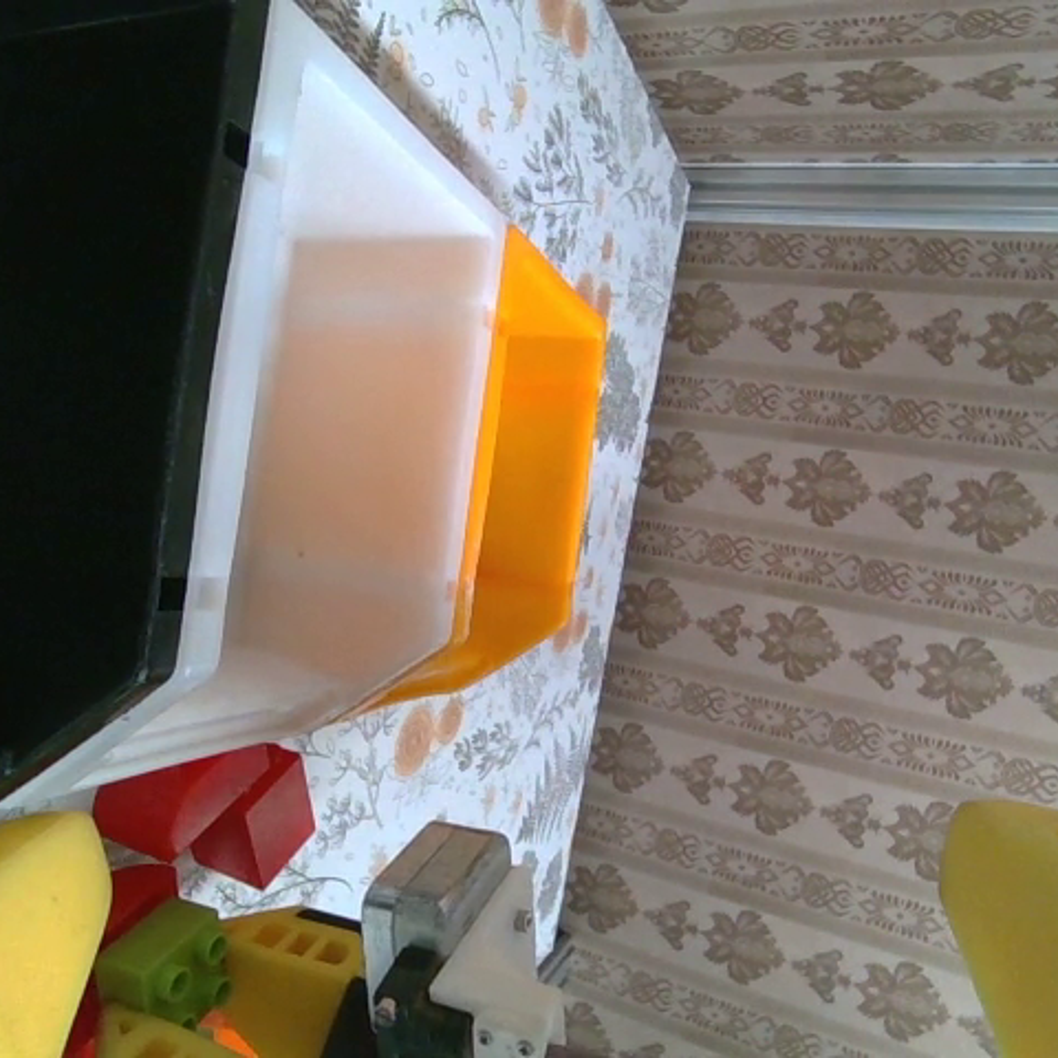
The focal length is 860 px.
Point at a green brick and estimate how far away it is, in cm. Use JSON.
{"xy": [164, 968], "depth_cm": 24.4}
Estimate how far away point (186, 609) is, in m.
0.173
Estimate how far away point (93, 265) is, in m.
0.174
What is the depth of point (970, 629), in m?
0.713
